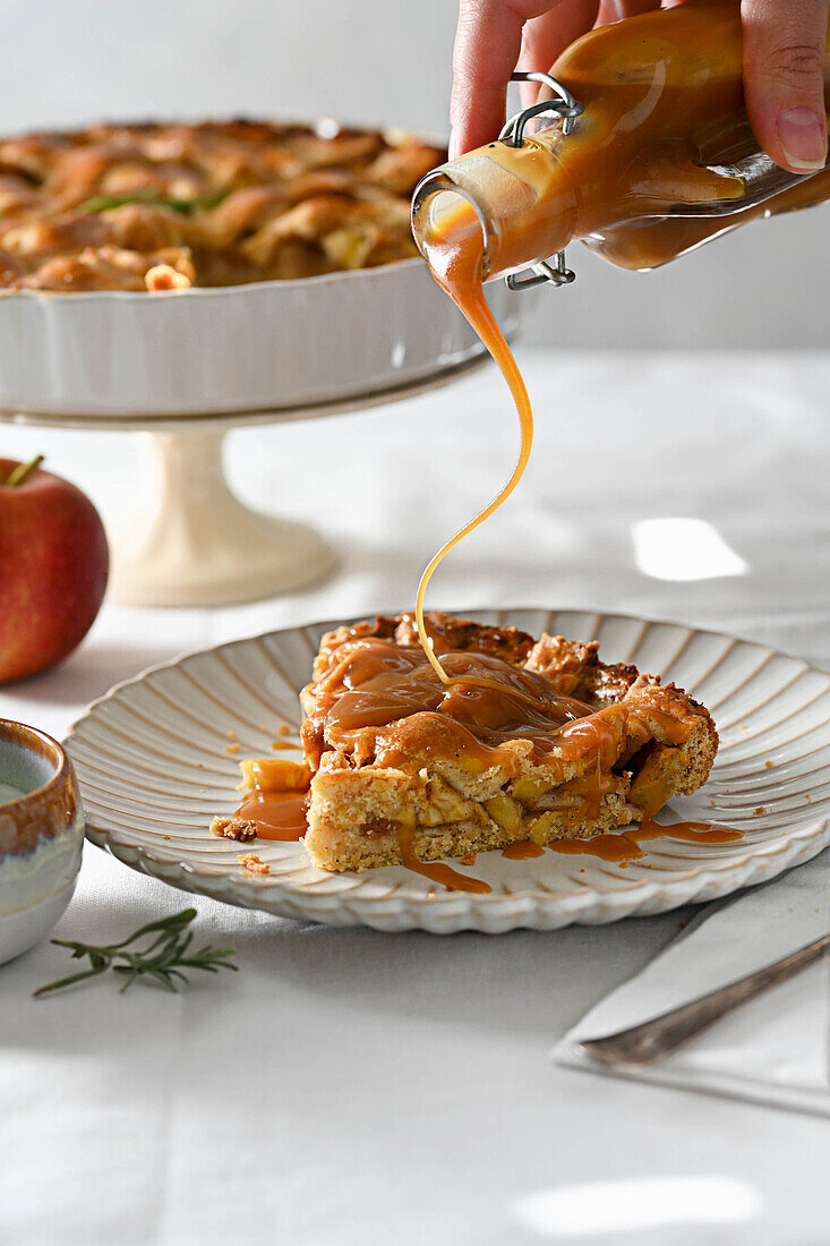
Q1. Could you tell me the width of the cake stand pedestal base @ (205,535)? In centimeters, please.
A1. about 7.5 cm

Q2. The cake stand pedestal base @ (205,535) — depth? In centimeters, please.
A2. about 87.5 cm

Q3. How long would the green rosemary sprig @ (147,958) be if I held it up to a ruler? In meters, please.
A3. about 0.051 m

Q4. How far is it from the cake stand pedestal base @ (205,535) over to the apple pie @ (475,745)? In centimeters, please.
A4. about 30.0 cm

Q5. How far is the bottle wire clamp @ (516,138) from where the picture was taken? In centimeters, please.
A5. about 57.8 cm

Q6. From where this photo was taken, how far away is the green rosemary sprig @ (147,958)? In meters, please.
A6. about 0.577 m

